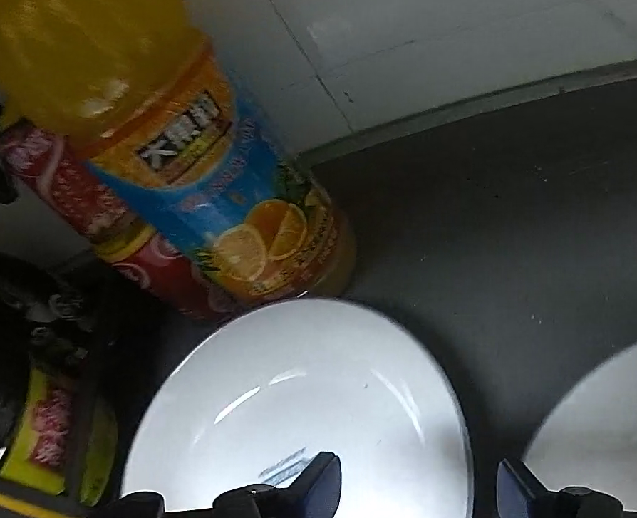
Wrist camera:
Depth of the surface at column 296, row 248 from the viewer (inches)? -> 10.5
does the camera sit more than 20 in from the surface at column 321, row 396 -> No.
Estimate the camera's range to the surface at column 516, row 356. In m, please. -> 0.230
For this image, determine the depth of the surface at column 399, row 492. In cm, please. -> 20.9
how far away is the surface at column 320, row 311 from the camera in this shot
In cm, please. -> 25.8
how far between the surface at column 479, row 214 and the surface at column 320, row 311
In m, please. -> 0.106
